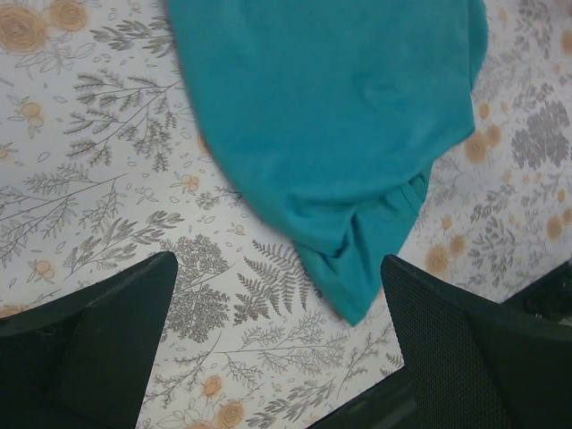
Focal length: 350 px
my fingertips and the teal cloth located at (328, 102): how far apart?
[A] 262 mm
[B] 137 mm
[A] 262 mm

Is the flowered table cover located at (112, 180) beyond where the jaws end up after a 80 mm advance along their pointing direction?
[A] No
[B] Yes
[B] Yes

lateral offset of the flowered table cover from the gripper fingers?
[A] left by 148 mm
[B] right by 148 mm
[A] left by 148 mm

